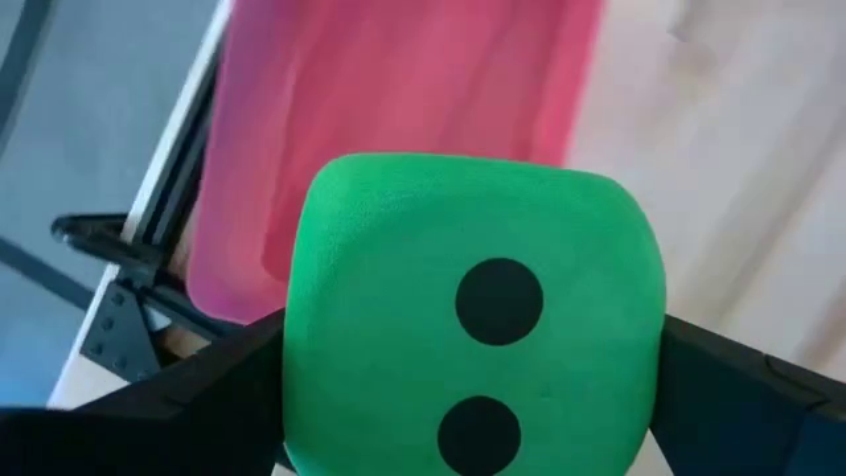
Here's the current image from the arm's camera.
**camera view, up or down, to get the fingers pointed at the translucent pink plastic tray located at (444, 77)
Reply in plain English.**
To face the translucent pink plastic tray located at (444, 77) head-on, the arm should shift in its camera frame up.

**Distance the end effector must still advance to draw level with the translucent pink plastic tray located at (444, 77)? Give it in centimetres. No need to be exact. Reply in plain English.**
Ignoring sideways offset, the translucent pink plastic tray located at (444, 77) is ahead of the fingertips along the gripper's pointing direction by 20 cm.

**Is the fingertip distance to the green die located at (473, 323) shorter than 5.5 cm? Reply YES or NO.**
YES.

